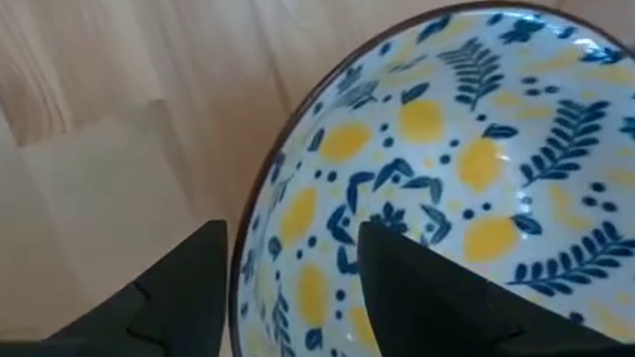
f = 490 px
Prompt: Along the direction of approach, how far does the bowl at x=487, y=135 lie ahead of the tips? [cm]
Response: 3.4cm.

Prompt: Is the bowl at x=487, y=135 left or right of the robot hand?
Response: Right.

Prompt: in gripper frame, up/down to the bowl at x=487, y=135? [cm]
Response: Up by 1.3cm.

